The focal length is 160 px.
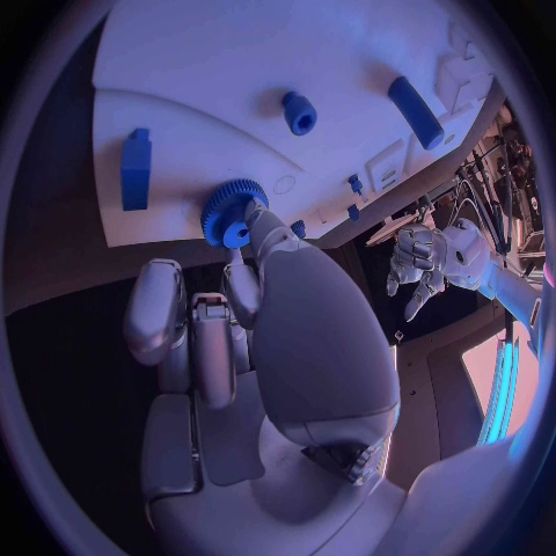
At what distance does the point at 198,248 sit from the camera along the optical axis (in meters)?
0.181

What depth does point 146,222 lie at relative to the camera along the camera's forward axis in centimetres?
9.6

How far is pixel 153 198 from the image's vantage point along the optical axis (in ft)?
0.266

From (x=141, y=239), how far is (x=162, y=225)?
1.00 inches

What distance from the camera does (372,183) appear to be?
19.1 centimetres

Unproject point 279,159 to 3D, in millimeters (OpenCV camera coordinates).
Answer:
(4, -70, 103)

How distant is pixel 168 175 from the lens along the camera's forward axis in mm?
74

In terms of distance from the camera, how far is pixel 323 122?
7.1cm

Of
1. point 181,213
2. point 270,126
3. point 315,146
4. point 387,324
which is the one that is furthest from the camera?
point 387,324

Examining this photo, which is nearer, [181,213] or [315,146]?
[315,146]

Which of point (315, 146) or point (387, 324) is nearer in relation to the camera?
point (315, 146)

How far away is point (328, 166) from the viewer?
115mm

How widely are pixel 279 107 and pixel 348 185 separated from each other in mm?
163

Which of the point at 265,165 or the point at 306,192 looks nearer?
the point at 265,165

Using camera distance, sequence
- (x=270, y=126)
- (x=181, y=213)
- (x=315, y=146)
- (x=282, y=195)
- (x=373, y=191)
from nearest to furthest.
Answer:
(x=270, y=126), (x=315, y=146), (x=181, y=213), (x=282, y=195), (x=373, y=191)

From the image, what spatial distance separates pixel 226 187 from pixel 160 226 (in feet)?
0.208

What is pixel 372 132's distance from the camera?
8.8 centimetres

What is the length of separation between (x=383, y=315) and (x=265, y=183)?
2.980 metres

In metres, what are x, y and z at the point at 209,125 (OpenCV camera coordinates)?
(-0.033, -0.062, 0.061)

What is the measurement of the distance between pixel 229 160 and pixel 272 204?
76 mm

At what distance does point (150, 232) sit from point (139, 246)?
0.085 feet

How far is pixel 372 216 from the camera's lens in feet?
1.309

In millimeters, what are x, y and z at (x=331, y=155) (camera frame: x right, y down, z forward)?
(46, -77, 104)
